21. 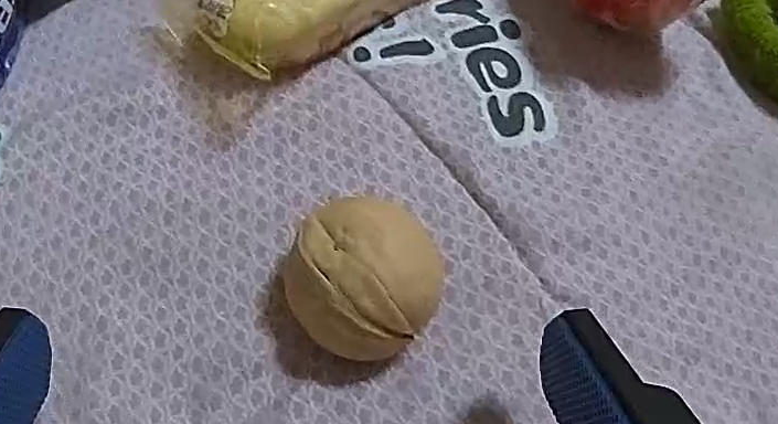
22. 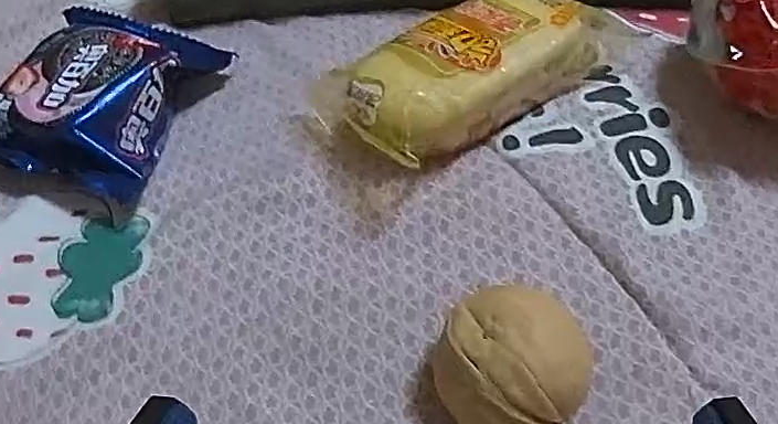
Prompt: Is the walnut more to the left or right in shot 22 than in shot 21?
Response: Right

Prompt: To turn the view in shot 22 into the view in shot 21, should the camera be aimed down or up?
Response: Down

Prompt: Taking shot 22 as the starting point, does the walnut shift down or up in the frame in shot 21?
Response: Up

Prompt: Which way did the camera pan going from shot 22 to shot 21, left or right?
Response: Right

